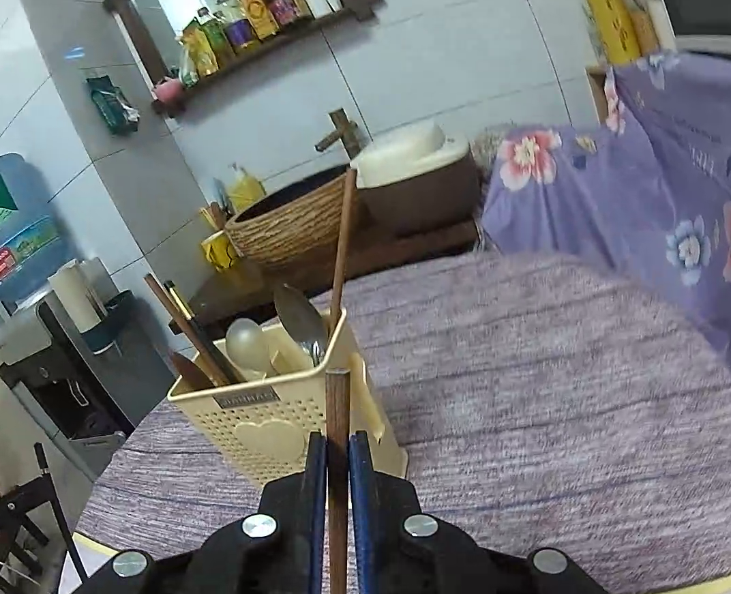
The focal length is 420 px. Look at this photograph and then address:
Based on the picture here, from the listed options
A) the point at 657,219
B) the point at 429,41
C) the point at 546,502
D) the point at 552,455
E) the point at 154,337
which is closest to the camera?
the point at 546,502

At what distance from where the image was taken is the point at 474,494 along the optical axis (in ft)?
0.95

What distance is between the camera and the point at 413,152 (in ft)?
2.40

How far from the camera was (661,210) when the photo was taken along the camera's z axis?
69.7 cm

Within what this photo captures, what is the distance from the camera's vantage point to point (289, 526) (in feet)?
0.24

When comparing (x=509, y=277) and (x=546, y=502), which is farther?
(x=509, y=277)

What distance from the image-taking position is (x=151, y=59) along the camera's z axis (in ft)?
3.52

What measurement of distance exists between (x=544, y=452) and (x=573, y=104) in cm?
112.4

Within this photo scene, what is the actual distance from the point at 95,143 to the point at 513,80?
115.6 cm

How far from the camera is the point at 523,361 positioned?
1.302 ft

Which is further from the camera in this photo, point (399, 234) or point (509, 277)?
point (399, 234)

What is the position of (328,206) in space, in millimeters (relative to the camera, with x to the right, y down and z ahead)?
(-78, -195, 889)

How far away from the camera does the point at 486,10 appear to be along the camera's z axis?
944 millimetres

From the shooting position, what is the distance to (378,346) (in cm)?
52.5

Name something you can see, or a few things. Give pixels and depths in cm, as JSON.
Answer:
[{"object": "brown chopstick", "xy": [336, 417], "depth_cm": 12.5}]

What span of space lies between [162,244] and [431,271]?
0.80m

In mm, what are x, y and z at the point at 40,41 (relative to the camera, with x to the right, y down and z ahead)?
(-841, -727, 708)

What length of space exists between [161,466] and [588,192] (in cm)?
81.9
